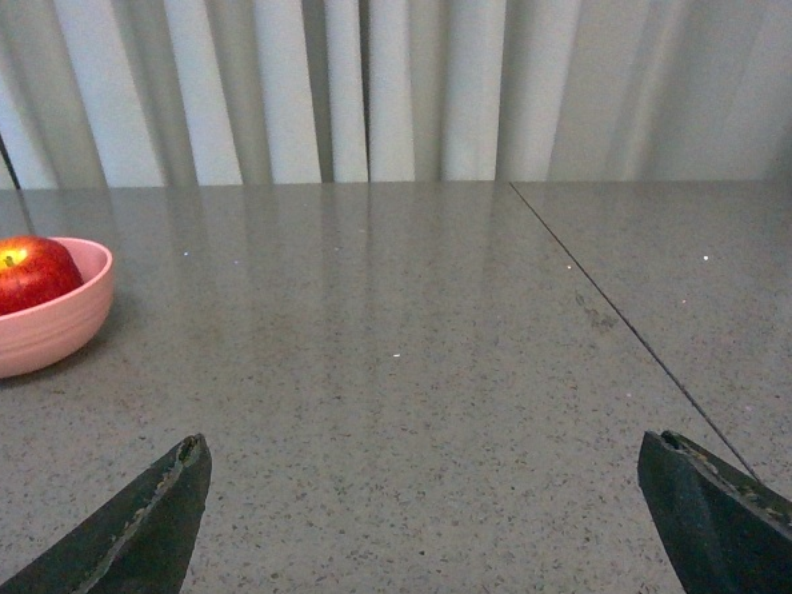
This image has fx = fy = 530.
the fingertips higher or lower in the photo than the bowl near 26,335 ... lower
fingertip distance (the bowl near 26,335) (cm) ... 26.5
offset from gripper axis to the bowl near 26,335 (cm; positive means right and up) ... -19.2, -7.7
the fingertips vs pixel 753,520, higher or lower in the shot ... higher
